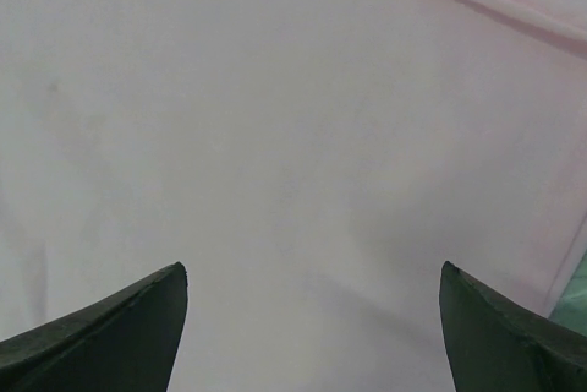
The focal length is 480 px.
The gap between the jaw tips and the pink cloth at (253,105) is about 103 mm.
